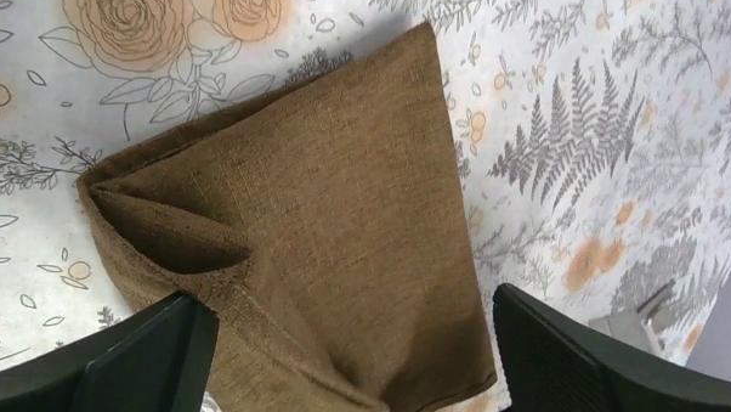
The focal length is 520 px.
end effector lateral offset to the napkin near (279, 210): left: 1.2 inches
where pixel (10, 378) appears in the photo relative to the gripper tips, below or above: below
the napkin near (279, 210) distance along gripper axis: 2.4 inches
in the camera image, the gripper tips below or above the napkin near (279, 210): below
